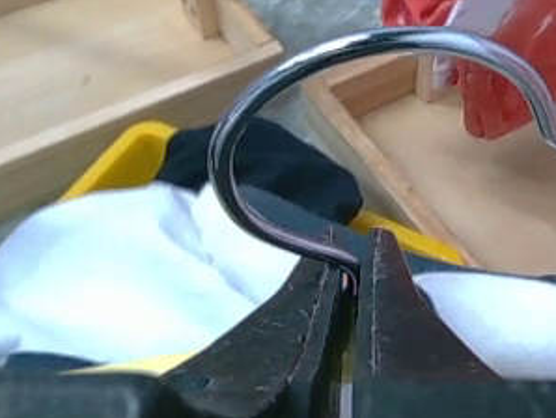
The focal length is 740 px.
the spot at pixel (12, 86) to the spot at pixel (478, 195) dist (centimeters): 38.7
the spot at pixel (478, 195) z distance from camera (centimeters): 52.5
nearer of the spot at pixel (103, 17) and the spot at pixel (81, 152): spot at pixel (81, 152)
depth reading for the spot at pixel (25, 180) (centimeters): 53.5
camera-to-spot at pixel (133, 83) distance (centimeters): 61.9
foreground pick, the spot at pixel (262, 135) vs the spot at pixel (12, 86): spot at pixel (262, 135)
line length the spot at pixel (25, 180) to the spot at pixel (262, 135) (centimeters): 17.8
